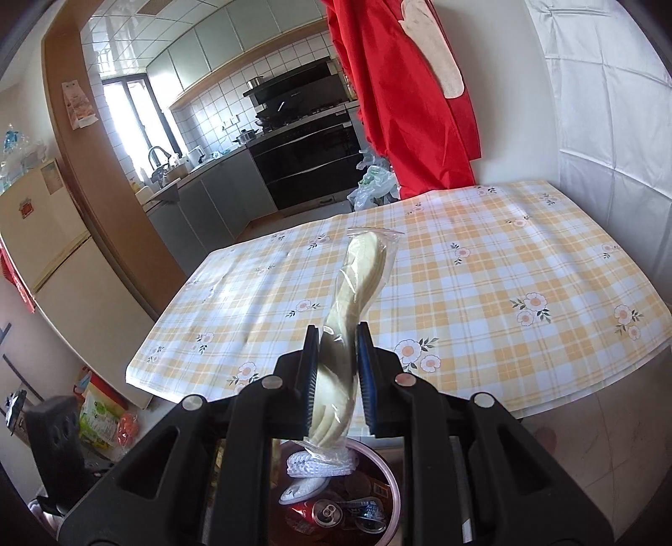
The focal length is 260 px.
**Question:** i need the depth for point (420, 88)
(in m) Just the number.
**Answer:** 0.48

**Question:** i need the depth for point (242, 192)
(in m) Just the number.
**Answer:** 2.21

**Question:** i need the depth for point (475, 362)
(in m) Just the number.
**Answer:** 0.28

**Question:** i need the depth for point (208, 187)
(in m) Just the number.
**Answer:** 1.86

**Question:** i need the depth for point (392, 173)
(in m) Just the number.
**Answer:** 1.26

**Question:** i need the depth for point (189, 255)
(in m) Just the number.
**Answer:** 1.58

